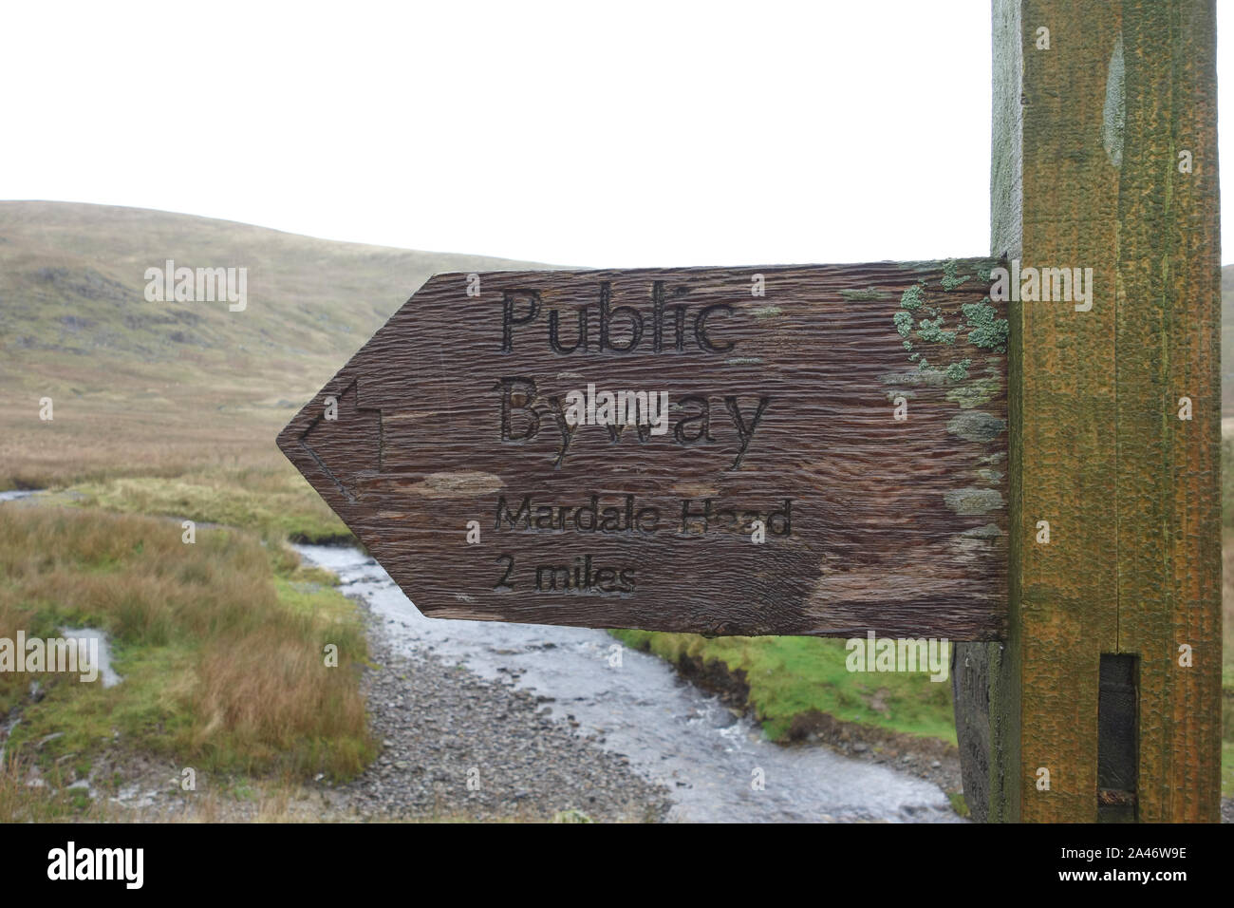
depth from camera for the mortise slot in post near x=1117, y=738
roughly 20.3 inches
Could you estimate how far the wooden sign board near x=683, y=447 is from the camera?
roughly 21.4 inches
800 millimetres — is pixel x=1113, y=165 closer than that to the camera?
yes
